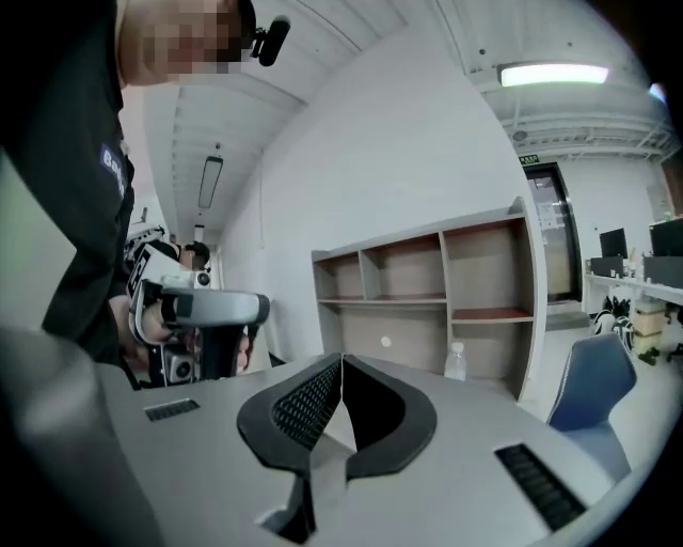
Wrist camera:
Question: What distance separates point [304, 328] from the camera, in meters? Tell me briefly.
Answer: Measured from the camera, point [304, 328] is 1.145 m away.

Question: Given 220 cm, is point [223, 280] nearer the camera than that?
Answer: No.

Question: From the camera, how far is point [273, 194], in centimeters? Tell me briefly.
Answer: The distance from the camera to point [273, 194] is 136.9 cm.

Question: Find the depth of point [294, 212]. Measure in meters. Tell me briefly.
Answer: Point [294, 212] lies at roughly 1.140 m from the camera.

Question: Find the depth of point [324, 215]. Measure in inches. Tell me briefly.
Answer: The distance between the lens and point [324, 215] is 36.3 in.

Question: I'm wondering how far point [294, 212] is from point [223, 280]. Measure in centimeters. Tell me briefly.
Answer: The distance of point [223, 280] from point [294, 212] is about 334.1 cm.

